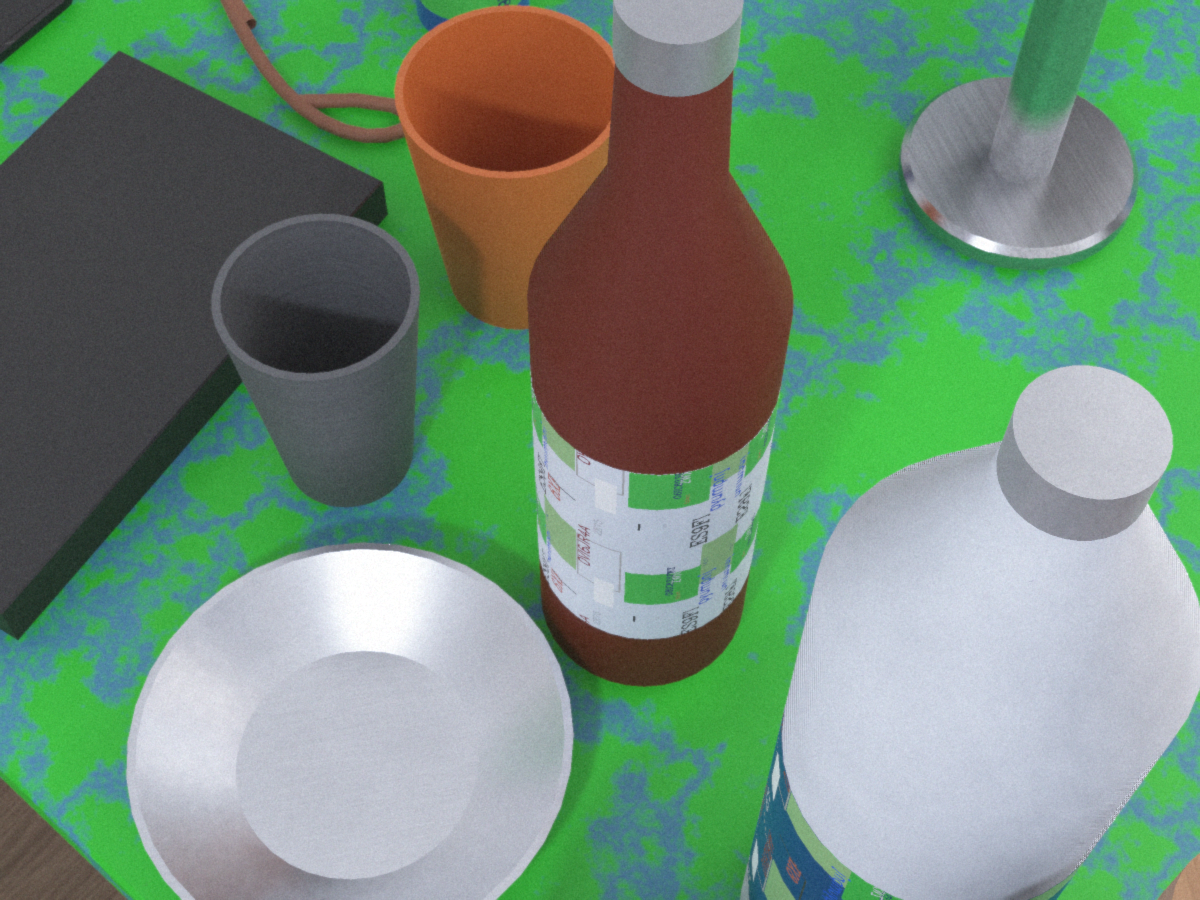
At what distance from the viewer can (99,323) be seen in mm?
700

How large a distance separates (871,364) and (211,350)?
26.3 cm

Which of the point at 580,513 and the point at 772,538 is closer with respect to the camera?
the point at 580,513

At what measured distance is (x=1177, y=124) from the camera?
0.789m

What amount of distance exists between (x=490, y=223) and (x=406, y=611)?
0.146 metres

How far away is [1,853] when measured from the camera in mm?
1433

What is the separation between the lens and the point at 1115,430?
13.23 inches

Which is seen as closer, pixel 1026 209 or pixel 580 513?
pixel 580 513

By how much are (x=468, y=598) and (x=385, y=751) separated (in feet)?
0.202

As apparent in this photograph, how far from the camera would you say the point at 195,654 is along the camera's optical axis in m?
0.629

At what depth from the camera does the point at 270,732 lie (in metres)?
0.631

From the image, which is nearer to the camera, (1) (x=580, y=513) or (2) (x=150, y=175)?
(1) (x=580, y=513)

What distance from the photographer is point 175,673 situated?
0.623m

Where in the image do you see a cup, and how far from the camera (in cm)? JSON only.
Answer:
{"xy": [504, 121], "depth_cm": 71.3}

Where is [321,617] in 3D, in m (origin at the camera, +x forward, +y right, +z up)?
(0.647, -0.101, -0.061)

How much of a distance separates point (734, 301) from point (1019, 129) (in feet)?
0.986

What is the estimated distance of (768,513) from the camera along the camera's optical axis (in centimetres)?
68.4

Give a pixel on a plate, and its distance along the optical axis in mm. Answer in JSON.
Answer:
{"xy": [351, 734], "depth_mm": 631}

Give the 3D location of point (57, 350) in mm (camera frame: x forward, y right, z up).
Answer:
(693, -211, 39)
